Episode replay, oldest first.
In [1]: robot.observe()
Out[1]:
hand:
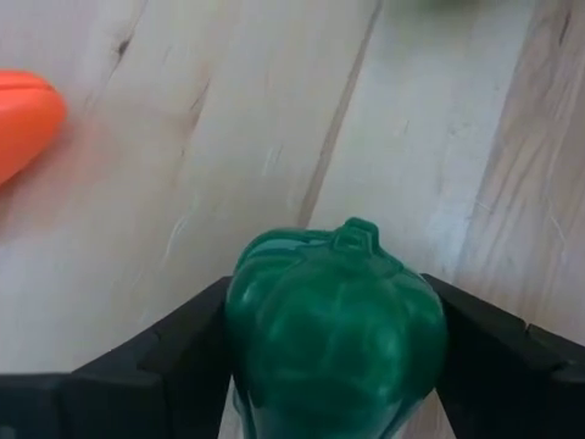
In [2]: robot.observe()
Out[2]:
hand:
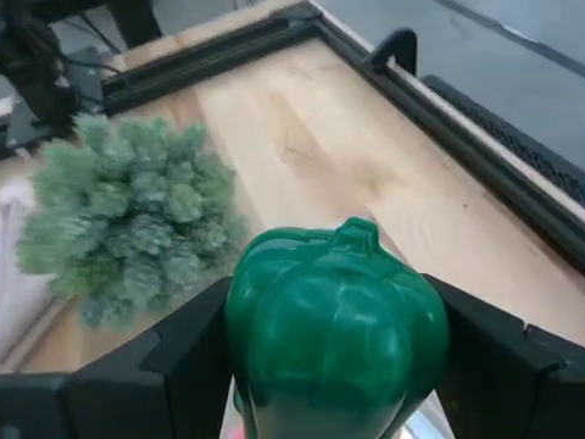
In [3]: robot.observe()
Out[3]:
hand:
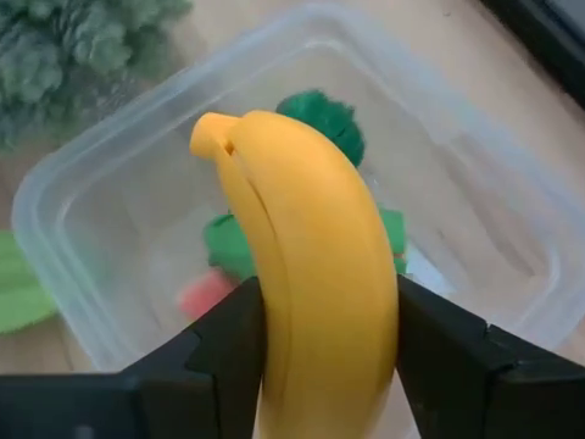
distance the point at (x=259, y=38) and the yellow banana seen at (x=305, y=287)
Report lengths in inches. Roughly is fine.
Approximately 5 in

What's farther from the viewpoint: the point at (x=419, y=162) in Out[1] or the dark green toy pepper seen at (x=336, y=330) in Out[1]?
The point at (x=419, y=162) in Out[1]

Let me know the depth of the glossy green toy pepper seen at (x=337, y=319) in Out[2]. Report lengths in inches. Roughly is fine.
Approximately 3 in

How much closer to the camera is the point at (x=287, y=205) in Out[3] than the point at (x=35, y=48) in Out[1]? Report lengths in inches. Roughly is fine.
2 in

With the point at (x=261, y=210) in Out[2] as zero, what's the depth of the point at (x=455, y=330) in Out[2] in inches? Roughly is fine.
Approximately -11 in

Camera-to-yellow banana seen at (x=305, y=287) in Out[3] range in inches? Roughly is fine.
Approximately 3 in

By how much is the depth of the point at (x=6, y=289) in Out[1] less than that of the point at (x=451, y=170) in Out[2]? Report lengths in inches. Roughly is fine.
9 in

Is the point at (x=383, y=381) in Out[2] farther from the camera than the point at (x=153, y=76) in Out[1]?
No

